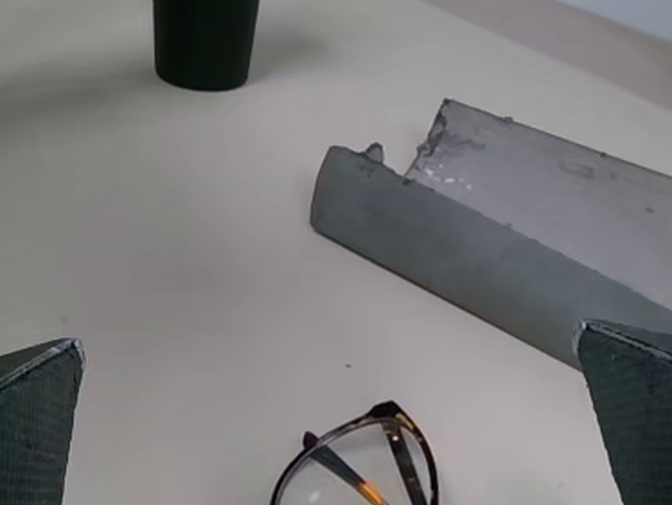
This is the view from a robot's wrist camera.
How far back from the lens is the surface at (209, 83)?
A: 0.211m B: 0.448m
B: 0.448m
Say which is more distant from the camera: the surface at (27, 306) or the surface at (477, 286).
A: the surface at (27, 306) B: the surface at (477, 286)
B: the surface at (477, 286)
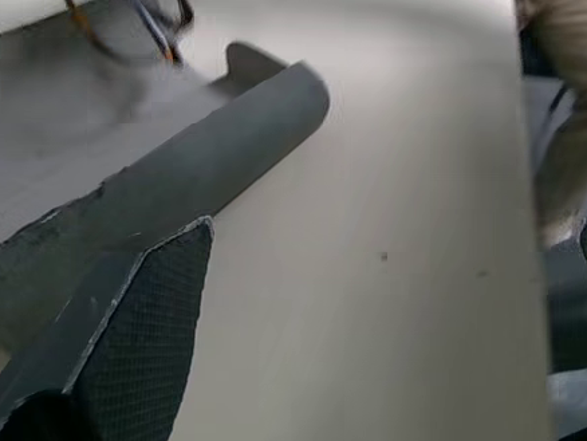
How far back from the lens is the surface at (83, 247)?
A: 0.158m B: 0.373m C: 0.103m D: 0.243m
A: 0.158m
Say which is more distant from the camera: the surface at (134, 392) or the surface at (268, 237).
A: the surface at (268, 237) B: the surface at (134, 392)
A: the surface at (268, 237)
